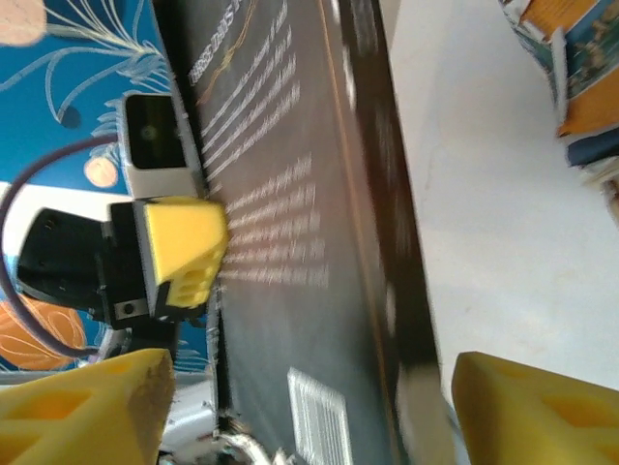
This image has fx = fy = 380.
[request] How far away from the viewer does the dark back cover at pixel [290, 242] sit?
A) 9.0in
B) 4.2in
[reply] B)
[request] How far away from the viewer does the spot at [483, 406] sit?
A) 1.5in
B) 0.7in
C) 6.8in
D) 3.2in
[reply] D)
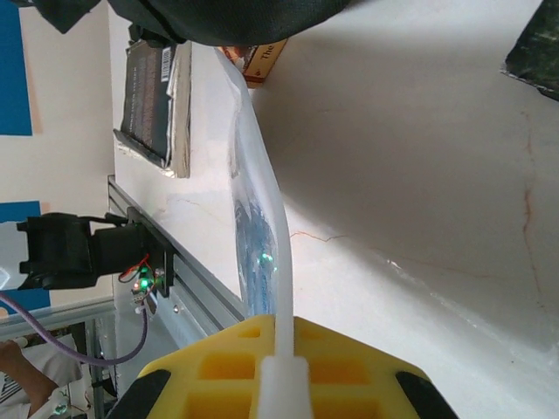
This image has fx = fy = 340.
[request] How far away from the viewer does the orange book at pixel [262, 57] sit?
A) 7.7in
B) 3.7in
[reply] A)
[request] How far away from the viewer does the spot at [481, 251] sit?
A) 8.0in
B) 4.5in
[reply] B)
